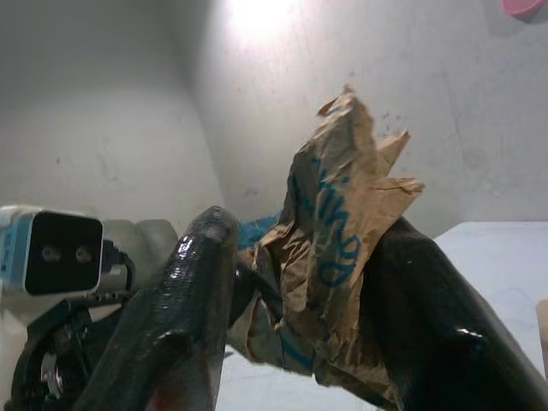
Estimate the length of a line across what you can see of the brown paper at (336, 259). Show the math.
Real size ~ 6.6 cm
Edge pixels: (310, 374), (370, 117)
Size in pixels = sqrt((370 - 310)**2 + (374 - 117)**2) = 264 px
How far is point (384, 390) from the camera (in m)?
0.080
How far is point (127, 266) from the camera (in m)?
0.214
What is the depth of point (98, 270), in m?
0.183
